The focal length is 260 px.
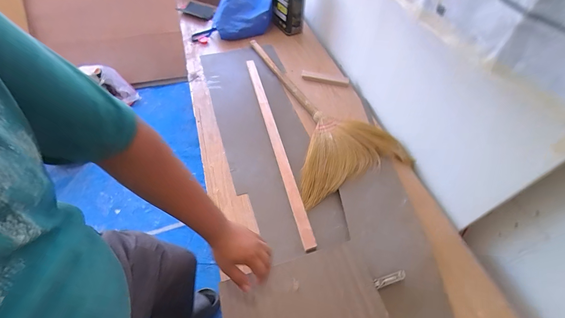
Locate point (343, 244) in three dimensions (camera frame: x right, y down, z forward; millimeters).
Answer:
(144, 204, 621)

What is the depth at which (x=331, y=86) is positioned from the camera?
102.8 cm

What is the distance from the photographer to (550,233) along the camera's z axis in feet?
1.844

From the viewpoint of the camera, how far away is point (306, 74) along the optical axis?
1.064m

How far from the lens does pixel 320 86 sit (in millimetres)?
1021

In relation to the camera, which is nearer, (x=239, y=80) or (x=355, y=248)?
(x=355, y=248)

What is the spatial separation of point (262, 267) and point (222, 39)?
1.093 metres

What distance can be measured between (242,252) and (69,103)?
0.338 metres

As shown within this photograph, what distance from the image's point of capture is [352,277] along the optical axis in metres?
0.579

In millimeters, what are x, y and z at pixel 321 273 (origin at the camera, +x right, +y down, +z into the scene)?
(86, 255, 582)

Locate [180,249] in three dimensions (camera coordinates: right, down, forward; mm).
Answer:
(-278, 246, 712)

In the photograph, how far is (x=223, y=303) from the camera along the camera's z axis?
55.7cm

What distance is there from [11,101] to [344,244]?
23.78 inches

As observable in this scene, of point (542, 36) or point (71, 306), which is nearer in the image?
point (71, 306)

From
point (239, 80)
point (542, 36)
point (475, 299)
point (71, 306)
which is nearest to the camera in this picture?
point (71, 306)

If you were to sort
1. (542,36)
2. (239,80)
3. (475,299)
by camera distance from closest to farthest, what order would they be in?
(542,36)
(475,299)
(239,80)

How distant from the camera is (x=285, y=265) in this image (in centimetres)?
58.8

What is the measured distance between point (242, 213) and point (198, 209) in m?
0.265

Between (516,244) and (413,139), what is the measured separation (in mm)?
1167

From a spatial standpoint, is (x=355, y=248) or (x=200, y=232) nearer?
(x=200, y=232)

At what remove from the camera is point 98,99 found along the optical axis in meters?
0.307

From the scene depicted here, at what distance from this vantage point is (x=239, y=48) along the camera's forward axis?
1.191 m

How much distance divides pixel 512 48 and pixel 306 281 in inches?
23.45
